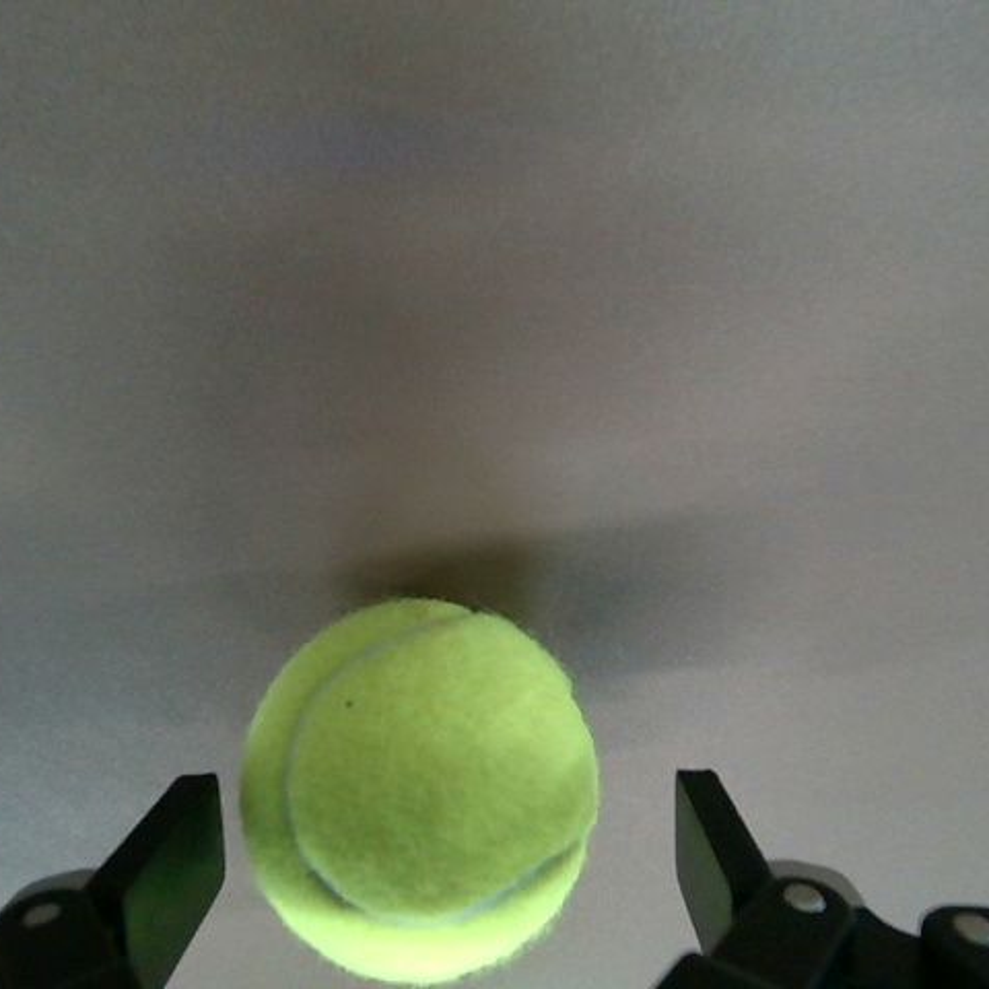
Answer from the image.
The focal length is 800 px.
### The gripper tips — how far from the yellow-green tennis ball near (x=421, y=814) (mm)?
43

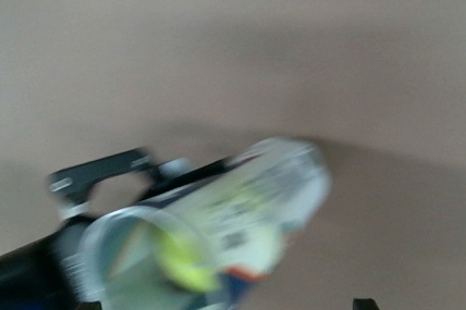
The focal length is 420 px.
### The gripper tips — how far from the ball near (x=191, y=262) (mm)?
56

